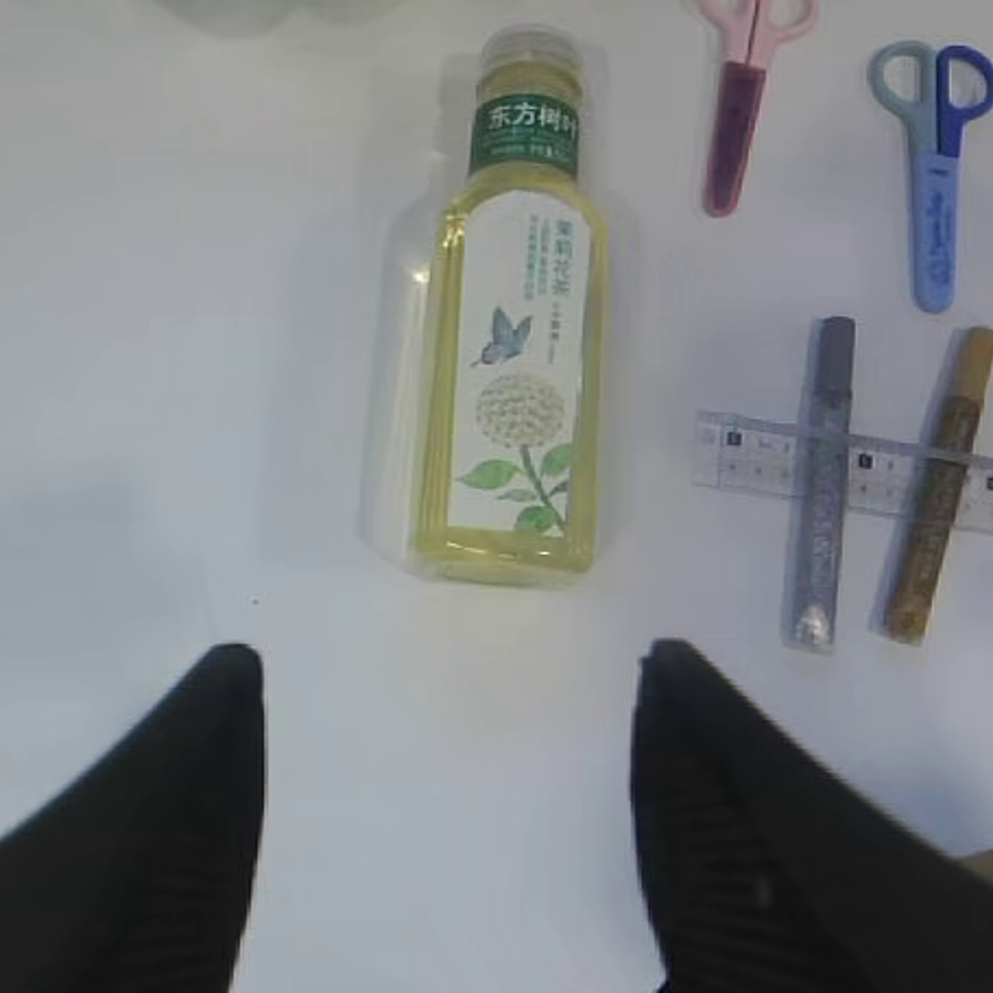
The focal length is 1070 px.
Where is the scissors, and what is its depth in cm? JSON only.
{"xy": [932, 118], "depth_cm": 45.5}
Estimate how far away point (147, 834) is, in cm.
8.0
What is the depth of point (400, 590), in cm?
38.6
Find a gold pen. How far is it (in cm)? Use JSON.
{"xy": [941, 489], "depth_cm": 40.5}
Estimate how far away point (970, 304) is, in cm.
43.8
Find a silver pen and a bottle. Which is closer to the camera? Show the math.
Silver pen: pixel (830, 409), depth ≈ 41.1 cm
Bottle: pixel (509, 457), depth ≈ 33.9 cm
Depths: 33.9 < 41.1
Answer: bottle
